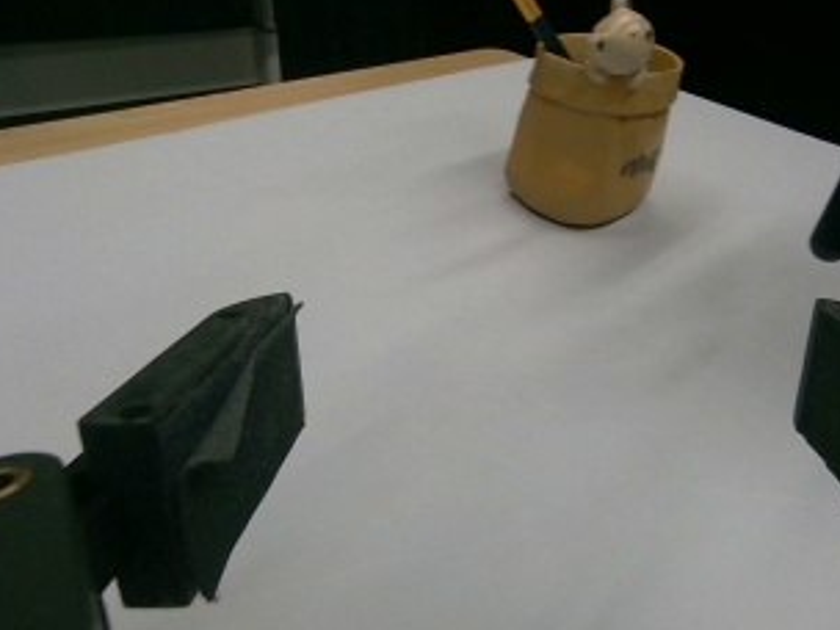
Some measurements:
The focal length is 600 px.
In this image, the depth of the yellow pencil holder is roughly 0.285m.
